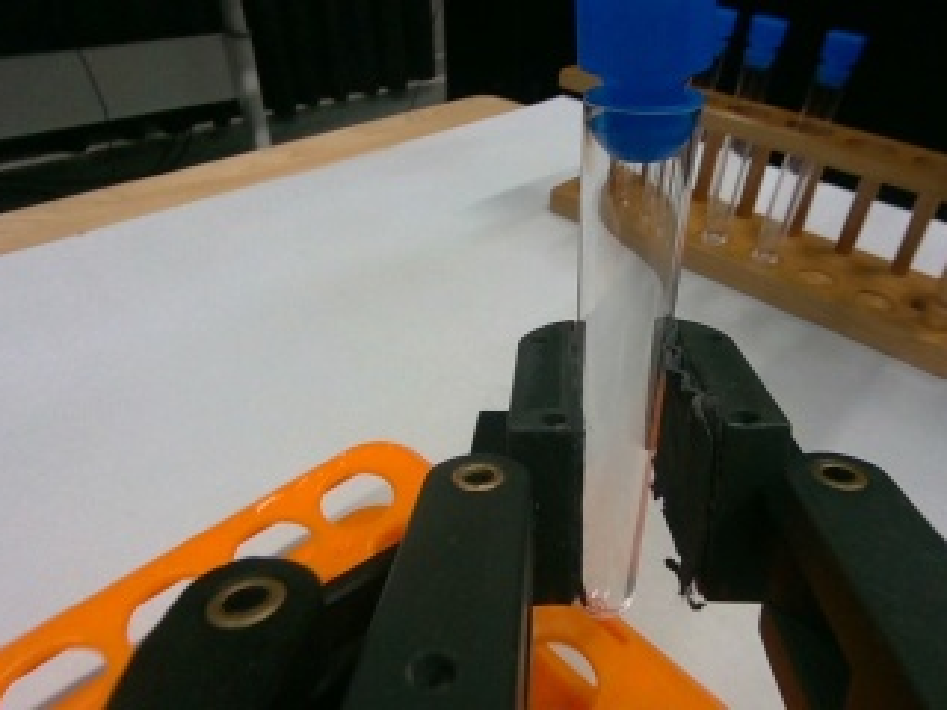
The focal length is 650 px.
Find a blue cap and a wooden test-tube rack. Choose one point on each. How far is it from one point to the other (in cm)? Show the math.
Blue cap: at (764, 34), depth ≈ 29.8 cm
Wooden test-tube rack: at (910, 312), depth ≈ 31.5 cm
Offset in the image plane ≈ 15.0 cm
Depth offset = 31.5 − 29.8 = 1.7 cm
Total distance = √(offset in the image plane² + depth offset²) = √(15.0² + 1.7²) = 15.1 cm
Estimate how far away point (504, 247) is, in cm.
36.6
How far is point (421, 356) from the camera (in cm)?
28.4
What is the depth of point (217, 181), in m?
0.448
